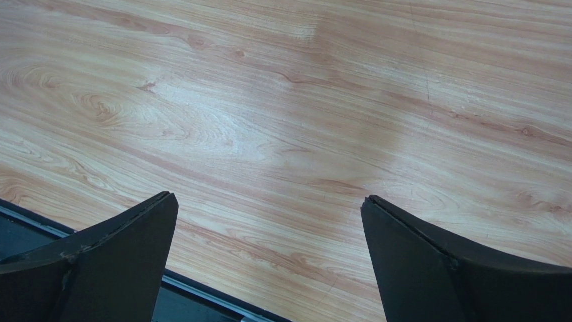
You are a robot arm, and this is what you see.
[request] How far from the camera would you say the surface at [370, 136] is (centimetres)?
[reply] That's 30.5 centimetres.
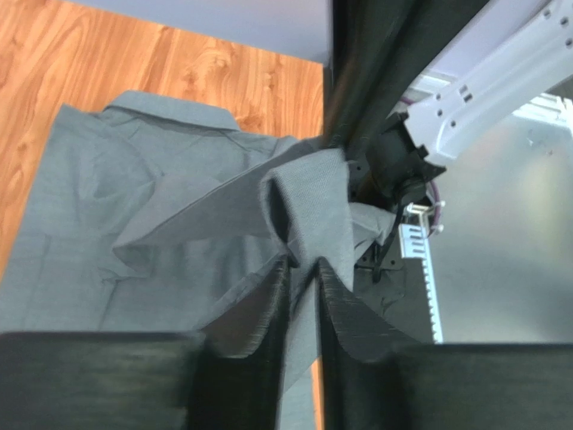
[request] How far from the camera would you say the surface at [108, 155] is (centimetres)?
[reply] That's 47.2 centimetres.
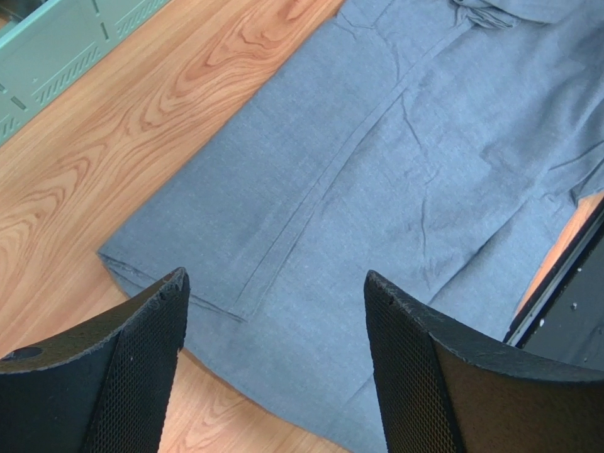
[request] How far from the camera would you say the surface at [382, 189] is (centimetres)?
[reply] That's 37.9 centimetres.
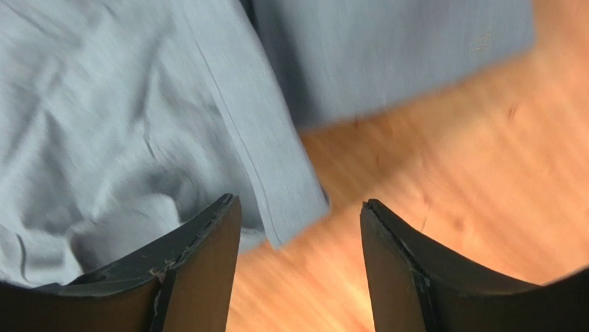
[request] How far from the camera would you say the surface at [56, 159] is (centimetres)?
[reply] That's 31.1 centimetres.
